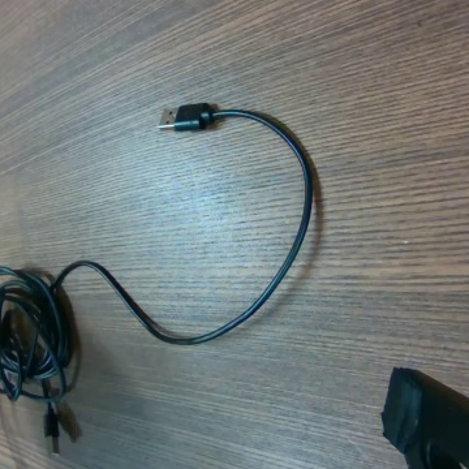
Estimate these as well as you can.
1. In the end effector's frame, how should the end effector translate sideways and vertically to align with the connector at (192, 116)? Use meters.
It's 0.001 m to the left and 0.034 m up.
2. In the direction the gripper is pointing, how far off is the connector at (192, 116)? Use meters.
Something like 0.160 m.
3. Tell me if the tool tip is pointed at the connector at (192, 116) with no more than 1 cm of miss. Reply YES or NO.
NO.
